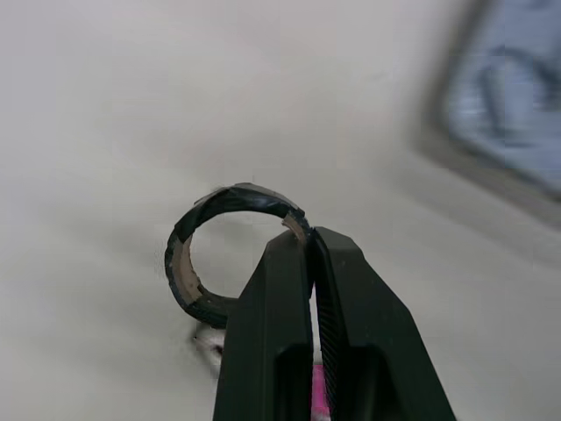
Estimate the real-world distance between the surface at [472, 183] and the surface at [229, 307]. Reply in plain English.

A straight line from the surface at [472, 183] to the surface at [229, 307] would be 5.1 inches long.

Would you say the surface at [172, 253] lies more than 4.8 inches from where the camera is?

No.

Which is closer: the surface at [451, 163], the surface at [382, 282]? Reply in plain English.

Depth-wise, of the surface at [451, 163] and the surface at [382, 282], the nearer is the surface at [382, 282].

Give me the range from the camera to the surface at [472, 183]. Reply in plain English.

Relative to the camera, the surface at [472, 183] sits at a depth of 6.3 inches.

From the camera's point of view, is the surface at [229, 307] more than 1.9 inches away?

Yes.

